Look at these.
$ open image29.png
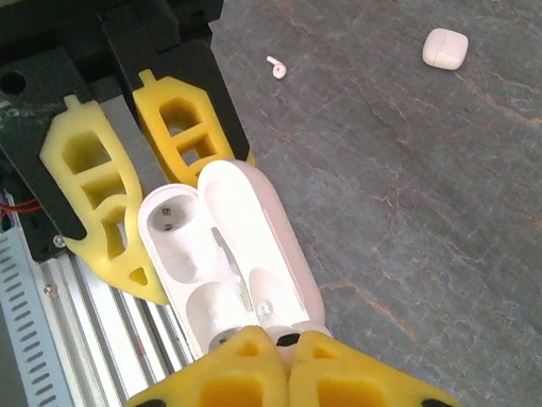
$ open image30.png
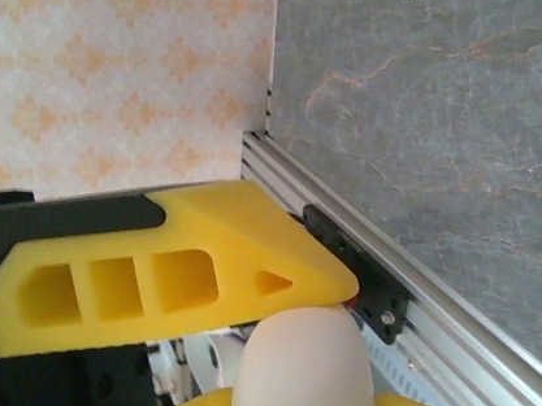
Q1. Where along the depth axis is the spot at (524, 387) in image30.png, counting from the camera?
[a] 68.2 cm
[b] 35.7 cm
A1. b

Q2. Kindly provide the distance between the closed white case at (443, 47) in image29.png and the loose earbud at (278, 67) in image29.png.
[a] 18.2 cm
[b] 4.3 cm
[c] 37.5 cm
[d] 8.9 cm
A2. a

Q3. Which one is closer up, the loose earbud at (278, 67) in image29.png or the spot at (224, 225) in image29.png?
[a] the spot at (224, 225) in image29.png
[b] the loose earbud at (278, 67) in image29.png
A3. a

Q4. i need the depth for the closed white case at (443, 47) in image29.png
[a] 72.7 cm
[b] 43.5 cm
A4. b

